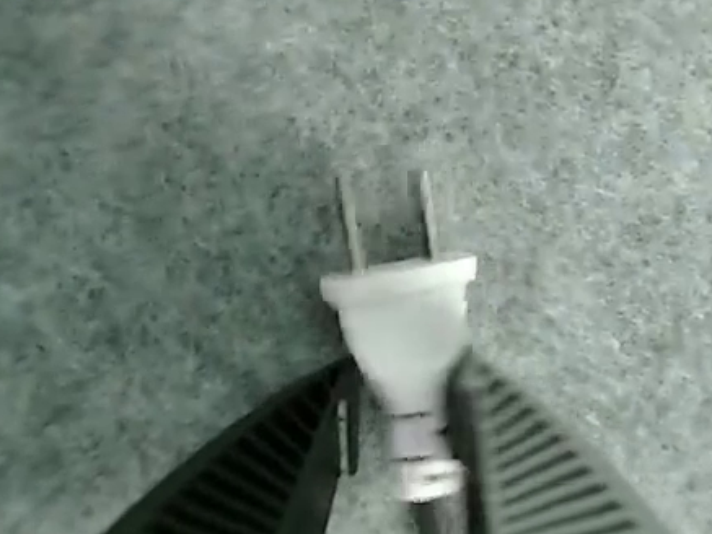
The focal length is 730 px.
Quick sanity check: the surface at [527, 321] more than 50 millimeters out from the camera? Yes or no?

yes

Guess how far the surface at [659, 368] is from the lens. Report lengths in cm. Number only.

11.8

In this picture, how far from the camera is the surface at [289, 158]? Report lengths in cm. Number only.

11.0

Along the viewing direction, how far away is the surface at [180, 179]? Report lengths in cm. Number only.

10.7

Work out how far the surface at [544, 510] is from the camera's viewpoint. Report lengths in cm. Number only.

8.7

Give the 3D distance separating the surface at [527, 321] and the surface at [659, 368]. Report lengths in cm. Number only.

2.4

